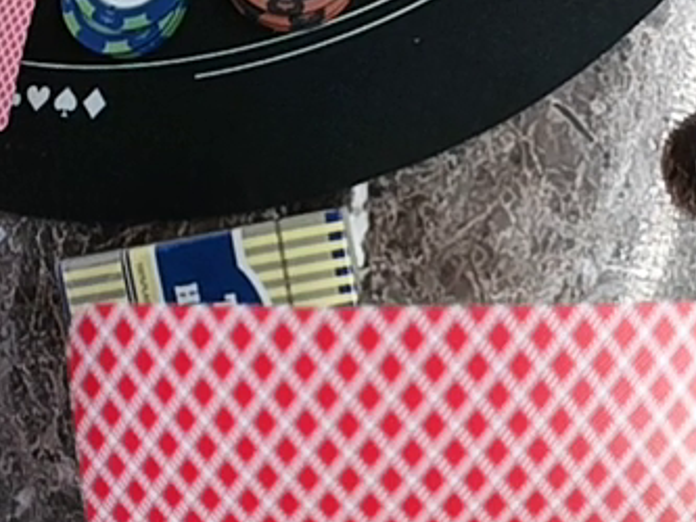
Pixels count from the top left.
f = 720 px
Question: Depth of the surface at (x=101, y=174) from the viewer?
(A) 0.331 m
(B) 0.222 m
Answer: B

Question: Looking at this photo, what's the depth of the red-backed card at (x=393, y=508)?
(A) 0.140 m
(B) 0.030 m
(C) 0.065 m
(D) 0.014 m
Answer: C

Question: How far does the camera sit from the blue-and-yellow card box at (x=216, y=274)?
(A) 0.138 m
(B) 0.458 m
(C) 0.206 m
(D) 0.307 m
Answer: C

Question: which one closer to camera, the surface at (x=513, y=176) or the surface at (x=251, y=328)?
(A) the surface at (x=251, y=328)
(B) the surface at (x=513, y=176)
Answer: A

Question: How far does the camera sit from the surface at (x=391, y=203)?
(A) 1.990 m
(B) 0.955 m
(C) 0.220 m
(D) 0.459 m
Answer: C

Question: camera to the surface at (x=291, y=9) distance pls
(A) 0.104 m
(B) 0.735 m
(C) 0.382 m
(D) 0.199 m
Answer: D

